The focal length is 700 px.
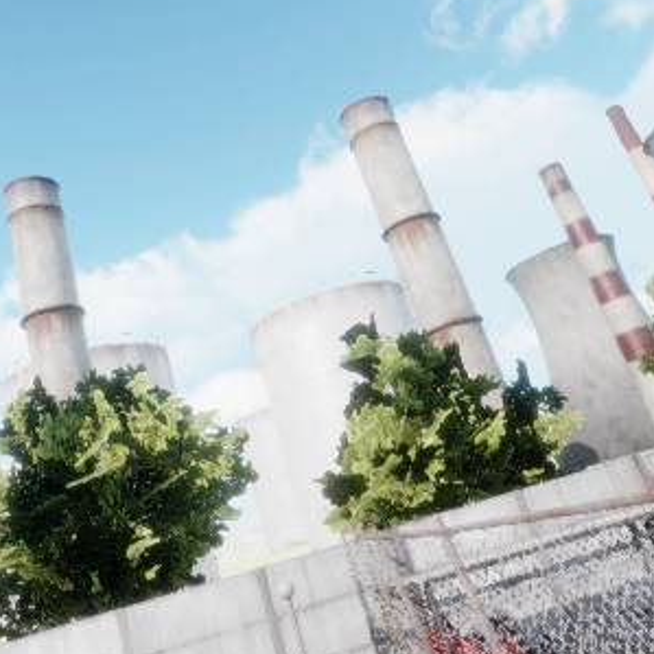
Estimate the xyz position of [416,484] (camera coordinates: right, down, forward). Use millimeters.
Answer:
(1919, 3507, 17121)

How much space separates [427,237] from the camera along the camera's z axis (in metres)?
67.8

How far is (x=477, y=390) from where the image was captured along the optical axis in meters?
18.2

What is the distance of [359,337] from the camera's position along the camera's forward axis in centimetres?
1918

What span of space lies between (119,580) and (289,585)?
6.05 metres

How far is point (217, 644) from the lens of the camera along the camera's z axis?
14481 mm

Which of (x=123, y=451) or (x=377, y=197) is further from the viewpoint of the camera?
(x=377, y=197)

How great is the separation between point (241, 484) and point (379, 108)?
57.4 metres

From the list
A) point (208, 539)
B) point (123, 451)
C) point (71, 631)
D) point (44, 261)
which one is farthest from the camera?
point (44, 261)

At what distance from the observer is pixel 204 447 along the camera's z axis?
1944 centimetres

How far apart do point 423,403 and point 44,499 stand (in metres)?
9.86

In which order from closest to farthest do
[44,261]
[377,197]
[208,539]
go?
[208,539] → [44,261] → [377,197]

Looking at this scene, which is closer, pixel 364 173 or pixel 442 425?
pixel 442 425

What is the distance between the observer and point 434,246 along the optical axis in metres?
67.7

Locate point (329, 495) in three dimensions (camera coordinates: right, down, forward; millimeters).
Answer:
(-96, 4135, 18502)

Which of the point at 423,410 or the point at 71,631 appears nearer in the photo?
the point at 71,631

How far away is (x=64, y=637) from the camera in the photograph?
14165mm

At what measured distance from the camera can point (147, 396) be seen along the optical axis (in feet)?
61.8

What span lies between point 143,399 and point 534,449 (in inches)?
388

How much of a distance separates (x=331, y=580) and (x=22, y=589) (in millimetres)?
8223

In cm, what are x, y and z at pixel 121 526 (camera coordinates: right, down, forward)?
(-542, 504, 1824)

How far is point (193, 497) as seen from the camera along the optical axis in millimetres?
19333

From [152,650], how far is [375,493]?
5.98m
